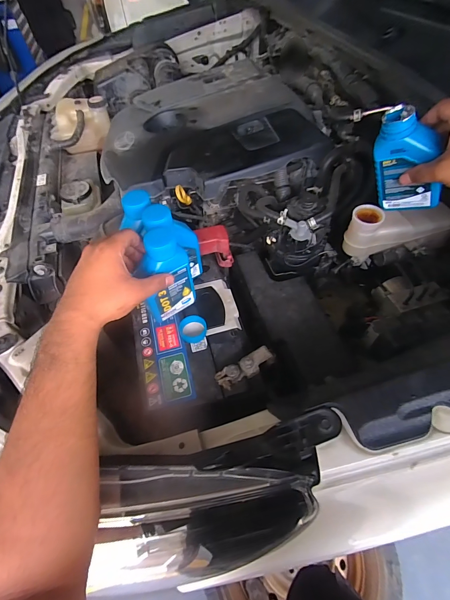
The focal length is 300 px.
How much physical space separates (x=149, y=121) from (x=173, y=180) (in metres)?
0.22

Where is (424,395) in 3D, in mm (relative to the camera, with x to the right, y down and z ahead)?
(185, 89, 285)

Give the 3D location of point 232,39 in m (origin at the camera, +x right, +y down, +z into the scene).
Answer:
(0.028, -1.009, 1.201)

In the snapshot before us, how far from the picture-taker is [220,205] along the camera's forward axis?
2.402ft

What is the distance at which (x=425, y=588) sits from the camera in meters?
1.03

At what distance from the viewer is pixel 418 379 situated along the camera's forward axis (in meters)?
0.29

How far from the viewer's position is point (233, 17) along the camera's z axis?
113.7 centimetres

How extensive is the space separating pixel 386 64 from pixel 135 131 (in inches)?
20.44

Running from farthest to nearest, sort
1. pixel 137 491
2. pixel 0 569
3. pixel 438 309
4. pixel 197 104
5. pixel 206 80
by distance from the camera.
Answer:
pixel 206 80 > pixel 197 104 > pixel 438 309 > pixel 137 491 > pixel 0 569

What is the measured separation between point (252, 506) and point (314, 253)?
0.42m

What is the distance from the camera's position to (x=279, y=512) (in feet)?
1.39

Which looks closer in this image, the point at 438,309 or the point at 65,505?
the point at 65,505

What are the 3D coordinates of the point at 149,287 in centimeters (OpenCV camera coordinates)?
(-8.9, -1.4, 35.5)

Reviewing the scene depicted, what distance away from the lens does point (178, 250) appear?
0.41 metres

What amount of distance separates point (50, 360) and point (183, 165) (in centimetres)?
45.2

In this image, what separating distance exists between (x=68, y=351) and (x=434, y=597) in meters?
1.46

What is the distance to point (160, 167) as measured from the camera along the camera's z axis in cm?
60.7

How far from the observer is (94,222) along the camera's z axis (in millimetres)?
605

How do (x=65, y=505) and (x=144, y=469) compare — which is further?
(x=144, y=469)

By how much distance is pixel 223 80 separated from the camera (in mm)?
775

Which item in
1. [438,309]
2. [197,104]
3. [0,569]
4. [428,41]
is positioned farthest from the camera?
[197,104]

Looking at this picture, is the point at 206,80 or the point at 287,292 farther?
the point at 206,80

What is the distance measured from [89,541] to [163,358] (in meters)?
0.22
